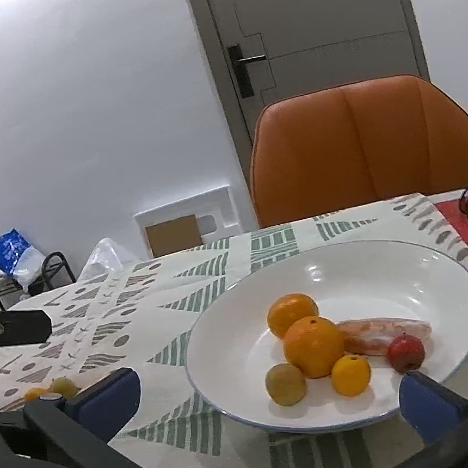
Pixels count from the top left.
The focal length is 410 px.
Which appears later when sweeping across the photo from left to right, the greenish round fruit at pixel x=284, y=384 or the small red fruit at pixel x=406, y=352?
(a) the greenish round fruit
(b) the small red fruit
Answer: b
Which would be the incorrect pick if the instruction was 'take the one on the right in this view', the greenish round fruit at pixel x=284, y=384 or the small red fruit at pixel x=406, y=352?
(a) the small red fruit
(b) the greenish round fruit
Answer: b
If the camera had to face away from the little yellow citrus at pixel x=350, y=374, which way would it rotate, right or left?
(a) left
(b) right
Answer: a
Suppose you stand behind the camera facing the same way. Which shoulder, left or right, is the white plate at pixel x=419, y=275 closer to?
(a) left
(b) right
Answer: b
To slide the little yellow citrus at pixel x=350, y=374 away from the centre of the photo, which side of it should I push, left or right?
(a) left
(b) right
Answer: a
